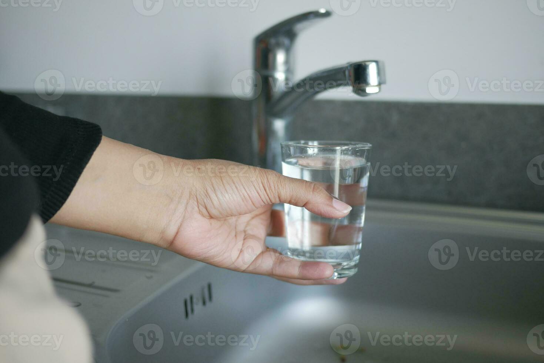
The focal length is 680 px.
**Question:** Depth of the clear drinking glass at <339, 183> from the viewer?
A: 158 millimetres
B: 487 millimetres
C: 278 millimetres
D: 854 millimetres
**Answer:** B: 487 millimetres

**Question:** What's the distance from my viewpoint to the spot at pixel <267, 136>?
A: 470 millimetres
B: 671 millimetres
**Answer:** B: 671 millimetres

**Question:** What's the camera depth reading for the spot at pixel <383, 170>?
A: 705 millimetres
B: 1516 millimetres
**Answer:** A: 705 millimetres

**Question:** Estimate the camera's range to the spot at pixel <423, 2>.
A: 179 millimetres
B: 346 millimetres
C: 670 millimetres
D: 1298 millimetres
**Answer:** C: 670 millimetres

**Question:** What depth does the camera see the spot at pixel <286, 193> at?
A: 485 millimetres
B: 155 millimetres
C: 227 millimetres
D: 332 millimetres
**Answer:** A: 485 millimetres

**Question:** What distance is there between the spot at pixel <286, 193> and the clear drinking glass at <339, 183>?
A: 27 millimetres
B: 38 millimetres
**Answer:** B: 38 millimetres

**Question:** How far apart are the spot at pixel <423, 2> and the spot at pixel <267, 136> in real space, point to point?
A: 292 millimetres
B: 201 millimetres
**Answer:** B: 201 millimetres

